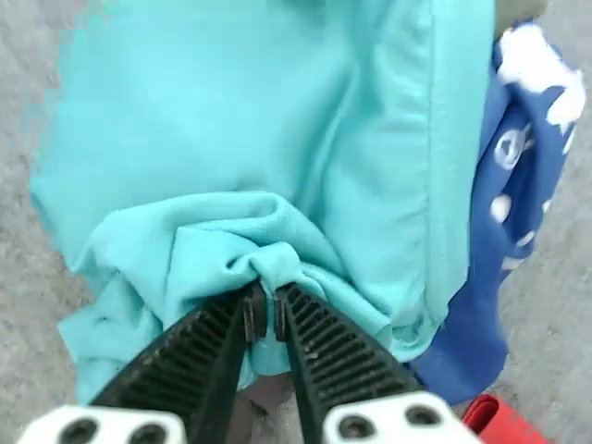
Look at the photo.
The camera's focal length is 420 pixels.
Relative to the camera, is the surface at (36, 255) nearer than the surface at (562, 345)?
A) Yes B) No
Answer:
A) Yes
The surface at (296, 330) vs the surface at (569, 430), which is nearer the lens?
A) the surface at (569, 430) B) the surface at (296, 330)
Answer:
B) the surface at (296, 330)
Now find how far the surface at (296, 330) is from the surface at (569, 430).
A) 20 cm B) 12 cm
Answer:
A) 20 cm
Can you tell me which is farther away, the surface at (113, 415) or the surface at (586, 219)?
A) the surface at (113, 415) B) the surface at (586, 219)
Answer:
B) the surface at (586, 219)
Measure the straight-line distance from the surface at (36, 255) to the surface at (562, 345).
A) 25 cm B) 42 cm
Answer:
A) 25 cm
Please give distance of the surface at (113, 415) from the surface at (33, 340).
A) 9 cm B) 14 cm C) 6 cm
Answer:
B) 14 cm
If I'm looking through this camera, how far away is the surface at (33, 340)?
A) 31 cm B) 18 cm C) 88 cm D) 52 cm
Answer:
B) 18 cm
